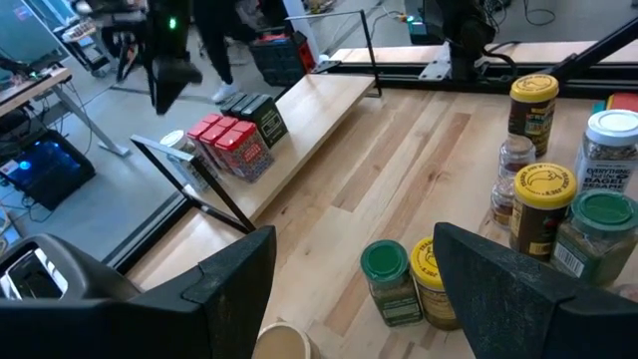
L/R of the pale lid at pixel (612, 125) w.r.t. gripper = right
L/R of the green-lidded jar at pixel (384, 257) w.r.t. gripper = right
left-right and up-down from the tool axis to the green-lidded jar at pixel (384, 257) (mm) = 48 right / 112 down
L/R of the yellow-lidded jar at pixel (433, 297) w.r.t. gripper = right
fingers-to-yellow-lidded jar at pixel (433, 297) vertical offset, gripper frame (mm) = 140 down
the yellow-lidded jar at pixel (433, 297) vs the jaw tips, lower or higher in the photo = lower
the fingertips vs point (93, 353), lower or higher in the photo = higher
